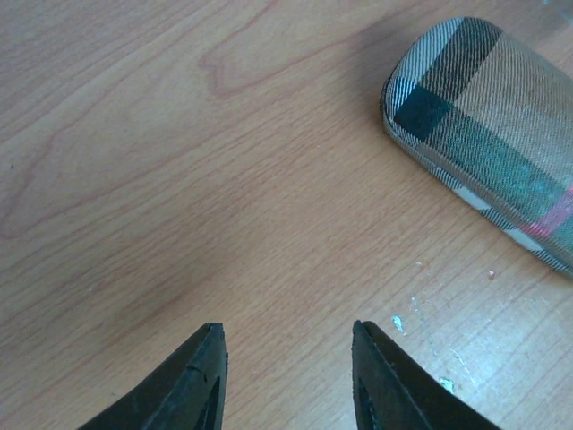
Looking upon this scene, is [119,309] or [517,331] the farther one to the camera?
[517,331]

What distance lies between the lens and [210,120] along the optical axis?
0.159 meters

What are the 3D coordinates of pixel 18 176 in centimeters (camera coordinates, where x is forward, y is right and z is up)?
(14.2, -10.9, 1.6)

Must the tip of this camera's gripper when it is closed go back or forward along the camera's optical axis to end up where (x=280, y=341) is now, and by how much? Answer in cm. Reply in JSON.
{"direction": "forward", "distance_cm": 5.5}

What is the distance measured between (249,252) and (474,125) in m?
0.108

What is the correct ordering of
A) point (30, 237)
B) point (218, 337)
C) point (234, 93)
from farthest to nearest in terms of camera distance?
point (234, 93), point (30, 237), point (218, 337)

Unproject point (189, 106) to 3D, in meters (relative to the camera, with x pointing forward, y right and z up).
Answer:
(0.158, -0.043, 0.050)

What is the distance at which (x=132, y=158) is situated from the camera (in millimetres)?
151

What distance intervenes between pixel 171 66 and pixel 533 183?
16.5 centimetres

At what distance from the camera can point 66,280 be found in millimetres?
140

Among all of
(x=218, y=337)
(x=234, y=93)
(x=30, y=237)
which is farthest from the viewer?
(x=234, y=93)

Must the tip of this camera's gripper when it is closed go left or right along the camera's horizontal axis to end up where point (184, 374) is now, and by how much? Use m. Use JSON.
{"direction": "left", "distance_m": 0.020}

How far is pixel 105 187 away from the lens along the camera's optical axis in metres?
0.147

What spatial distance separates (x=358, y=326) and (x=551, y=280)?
14.4 cm

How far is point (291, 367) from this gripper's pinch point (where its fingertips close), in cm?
6.1

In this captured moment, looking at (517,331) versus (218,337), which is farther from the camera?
(517,331)

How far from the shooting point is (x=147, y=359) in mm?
140

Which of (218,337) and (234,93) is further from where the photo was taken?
(234,93)

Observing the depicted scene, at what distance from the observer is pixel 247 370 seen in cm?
14.6

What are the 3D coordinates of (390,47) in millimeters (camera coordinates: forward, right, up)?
(180, 55, 87)

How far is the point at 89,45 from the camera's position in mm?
155

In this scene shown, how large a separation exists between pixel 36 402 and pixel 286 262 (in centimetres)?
11.0

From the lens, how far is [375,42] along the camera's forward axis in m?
0.179

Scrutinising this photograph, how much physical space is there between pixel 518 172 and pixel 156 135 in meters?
0.155

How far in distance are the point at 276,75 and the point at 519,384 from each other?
18.7 cm

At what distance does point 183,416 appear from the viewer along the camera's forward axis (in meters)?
0.067

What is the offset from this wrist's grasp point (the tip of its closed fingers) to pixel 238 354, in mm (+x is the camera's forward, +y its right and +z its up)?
(51, -20, -23)
